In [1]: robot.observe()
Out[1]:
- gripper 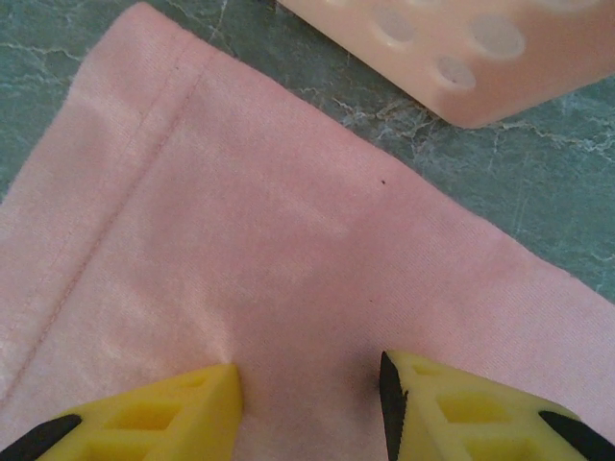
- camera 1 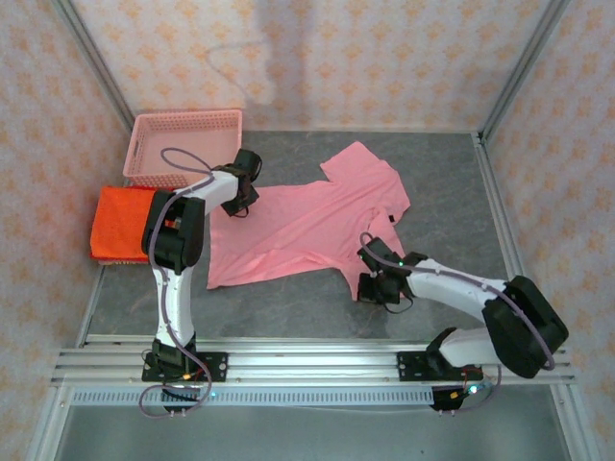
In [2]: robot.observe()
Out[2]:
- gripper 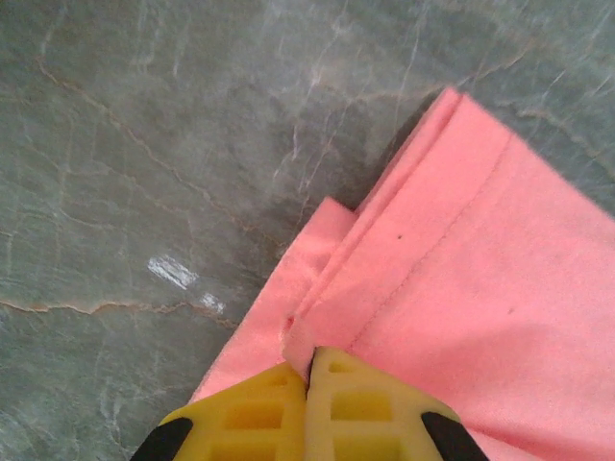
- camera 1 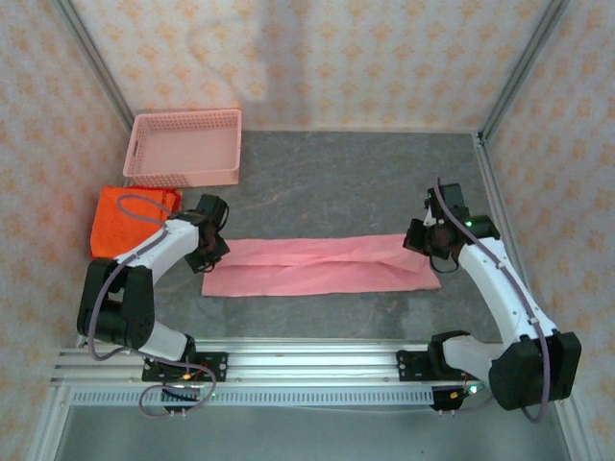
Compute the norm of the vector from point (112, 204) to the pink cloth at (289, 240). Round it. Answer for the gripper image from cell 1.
4 cm

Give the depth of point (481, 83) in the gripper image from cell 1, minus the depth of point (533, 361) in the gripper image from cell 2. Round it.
-5 cm

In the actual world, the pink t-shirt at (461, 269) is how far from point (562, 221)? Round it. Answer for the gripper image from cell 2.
3 cm

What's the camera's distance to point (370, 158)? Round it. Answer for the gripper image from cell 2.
11 cm

